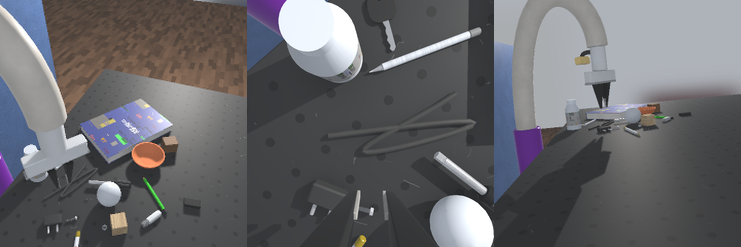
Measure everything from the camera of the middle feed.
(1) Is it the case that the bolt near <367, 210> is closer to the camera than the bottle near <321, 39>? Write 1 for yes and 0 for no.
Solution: 0
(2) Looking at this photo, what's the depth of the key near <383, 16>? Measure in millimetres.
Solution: Looks like 196 millimetres.
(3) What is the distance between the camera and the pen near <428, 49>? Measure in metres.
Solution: Looks like 0.195 metres.
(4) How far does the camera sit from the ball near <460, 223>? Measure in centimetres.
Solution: Somewhere near 17.2 centimetres.
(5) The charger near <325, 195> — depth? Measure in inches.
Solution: Roughly 8.2 inches.
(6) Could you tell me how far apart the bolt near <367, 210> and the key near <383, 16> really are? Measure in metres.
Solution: 0.204 metres or so.
